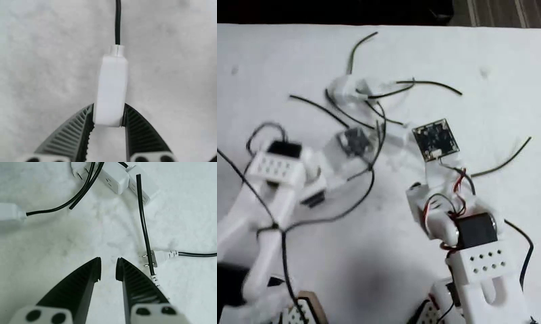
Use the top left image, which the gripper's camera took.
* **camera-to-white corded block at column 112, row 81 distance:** 10.6 cm
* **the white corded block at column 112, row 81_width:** 2.0 cm
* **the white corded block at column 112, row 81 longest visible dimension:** 5.8 cm
